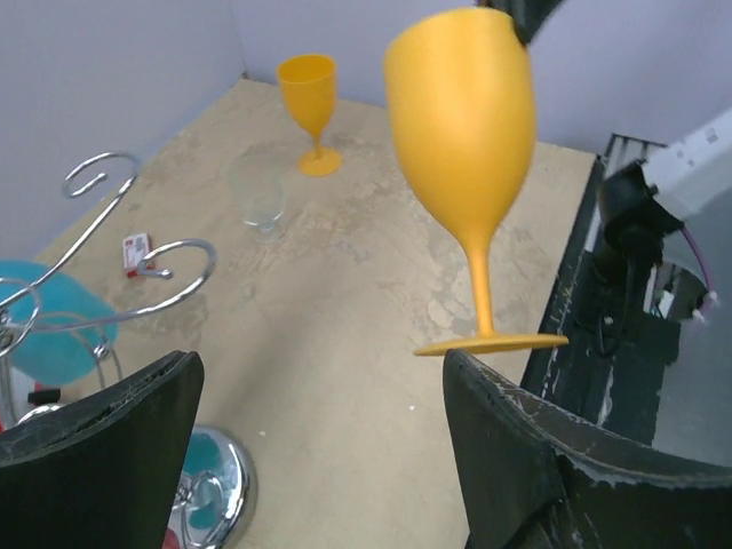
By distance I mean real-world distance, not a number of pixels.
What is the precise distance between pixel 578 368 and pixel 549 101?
1.539ft

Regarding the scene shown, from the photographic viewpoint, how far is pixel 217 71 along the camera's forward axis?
38.24 inches

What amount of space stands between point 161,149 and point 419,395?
650 millimetres

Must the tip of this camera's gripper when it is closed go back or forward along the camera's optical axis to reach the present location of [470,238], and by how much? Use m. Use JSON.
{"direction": "forward", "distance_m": 0.106}

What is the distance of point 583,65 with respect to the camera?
2.457ft

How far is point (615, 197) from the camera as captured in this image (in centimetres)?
53.6

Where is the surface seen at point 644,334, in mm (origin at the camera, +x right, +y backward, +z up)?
(317, -569, -69)

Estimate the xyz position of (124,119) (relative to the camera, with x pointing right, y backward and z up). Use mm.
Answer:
(-405, -802, 259)

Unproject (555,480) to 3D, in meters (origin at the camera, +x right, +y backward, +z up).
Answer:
(0.028, -0.072, -0.030)

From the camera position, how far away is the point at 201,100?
3.125 ft

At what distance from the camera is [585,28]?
0.711 meters

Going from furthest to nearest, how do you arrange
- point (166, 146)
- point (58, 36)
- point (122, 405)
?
point (166, 146) → point (58, 36) → point (122, 405)

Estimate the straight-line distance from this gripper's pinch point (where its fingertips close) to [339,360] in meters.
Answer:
0.440

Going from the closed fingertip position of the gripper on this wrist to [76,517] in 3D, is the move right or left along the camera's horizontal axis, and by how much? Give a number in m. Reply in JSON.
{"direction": "left", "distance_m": 0.033}

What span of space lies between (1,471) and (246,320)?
573 millimetres

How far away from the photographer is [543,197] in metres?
0.741

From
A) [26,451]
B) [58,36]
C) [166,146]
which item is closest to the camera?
[26,451]

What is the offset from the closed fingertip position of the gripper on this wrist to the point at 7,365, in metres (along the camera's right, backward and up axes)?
(-0.175, -0.101, -0.021)

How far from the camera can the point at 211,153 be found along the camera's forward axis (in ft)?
2.806

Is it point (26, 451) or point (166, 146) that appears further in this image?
point (166, 146)

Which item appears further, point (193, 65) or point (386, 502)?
point (193, 65)

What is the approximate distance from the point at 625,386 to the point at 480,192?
15.63 inches

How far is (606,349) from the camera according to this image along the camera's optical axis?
0.562m

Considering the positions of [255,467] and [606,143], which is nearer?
[255,467]

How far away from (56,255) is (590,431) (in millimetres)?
812

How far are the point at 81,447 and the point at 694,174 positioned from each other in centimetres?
54.5

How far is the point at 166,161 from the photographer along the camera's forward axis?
850 mm
